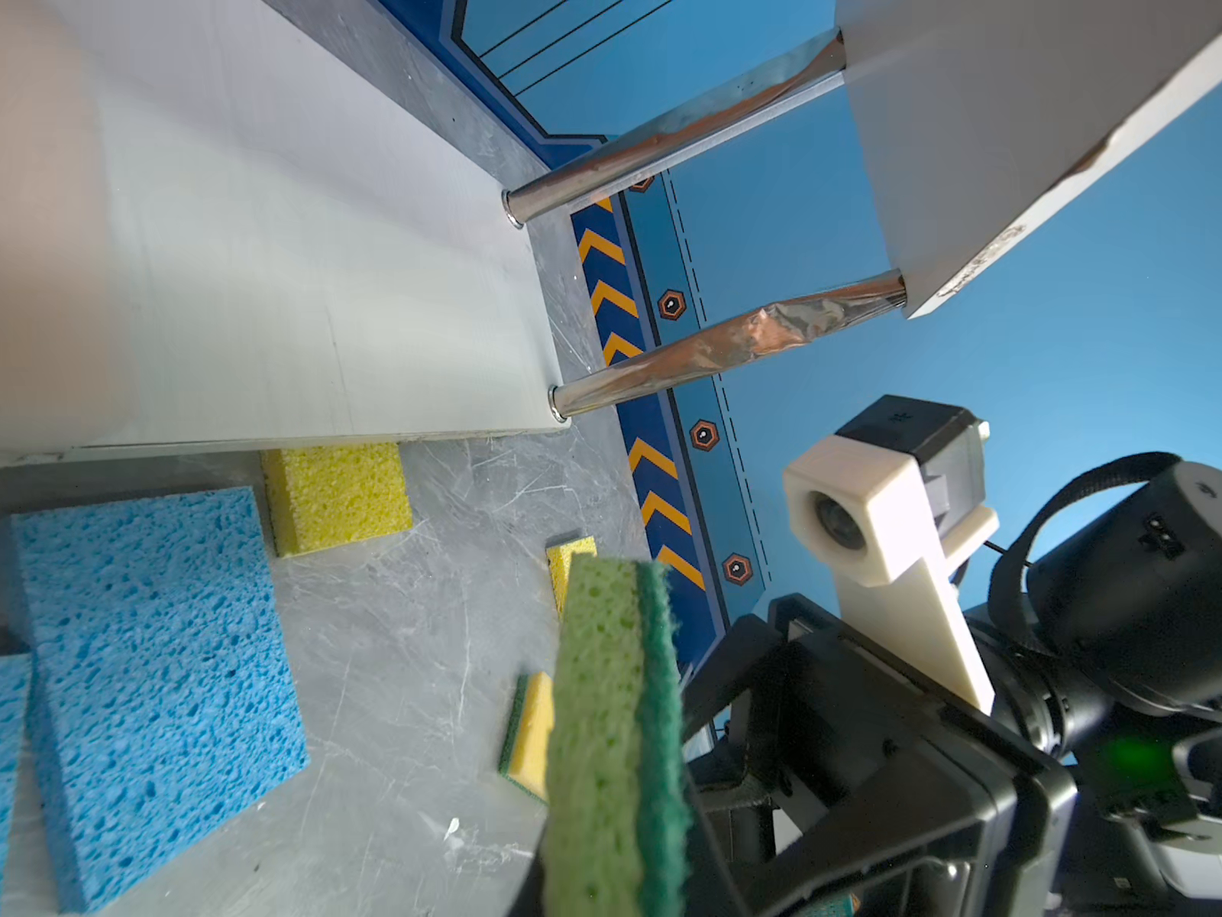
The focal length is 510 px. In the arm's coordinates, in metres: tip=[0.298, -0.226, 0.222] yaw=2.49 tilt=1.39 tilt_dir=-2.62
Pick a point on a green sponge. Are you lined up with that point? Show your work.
Green sponge: at (615, 759)
Where the gripper would land if lowered straight down: (14, 810)
Gap right in the image ≈ -0.021 m (measured in the arm's xy plane; from this camera angle, the point appears right of the landing spot)
Gap up in the image ≈ -0.006 m (measured in the arm's xy plane; from this camera angle, the point appears above the landing spot)
Image right, in the arm's axes = (cos(yaw), sin(yaw)) = (cos(2.49), sin(2.49)) = (-0.795, 0.606)
Image up, in the arm's axes = (-sin(yaw), cos(yaw)) = (-0.606, -0.795)
Move = gap right · image right + gap up · image up = -0.021 · (-0.795, 0.606) + (-0.006) · (-0.606, -0.795) = (0.020, -0.008) m
Goal = tip + move = (0.298, -0.226) + (0.020, -0.008) = (0.318, -0.234) m
Length of the move = √(0.020² + (-0.008)²) = 0.022 m
Lined up (within 0.02 m)? 0.022 ≥ 0.02, so no
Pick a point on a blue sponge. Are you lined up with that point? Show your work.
Blue sponge: at (141, 609)
Where the gripper would land if lowered straight down: (14, 810)
Gap right in the image ≈ -0.004 m
Gap up in the image ≈ 0.058 m
Image right, in the arm's axes = (cos(yaw), sin(yaw)) = (cos(2.49), sin(2.49)) = (-0.795, 0.606)
Image up, in the arm's axes = (-sin(yaw), cos(yaw)) = (-0.606, -0.795)
Move = gap right · image right + gap up · image up = -0.004 · (-0.795, 0.606) + 0.058 · (-0.606, -0.795) = (-0.032, -0.049) m
Goal = tip + move = (0.298, -0.226) + (-0.032, -0.049) = (0.266, -0.275) m
Length of the move = √((-0.032)² + (-0.049)²) = 0.059 m
Lined up (within 0.02 m)? 0.059 ≥ 0.02, so no
